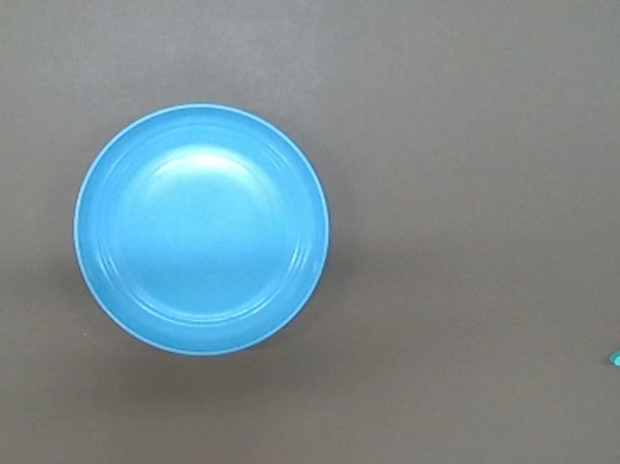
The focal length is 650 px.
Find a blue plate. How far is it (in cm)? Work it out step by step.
Position in the image: (201, 228)
Opposite edges: (74, 229), (327, 229)
Size in the image = 327 − 74 = 253 px
True size ≈ 19.7 cm
Depth = focal length × true size ÷ size in the image = 650 × 19.7 ÷ 253 = 50.6 cm
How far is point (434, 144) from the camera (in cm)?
51.8
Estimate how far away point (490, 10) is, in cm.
50.0
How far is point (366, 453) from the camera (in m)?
0.564
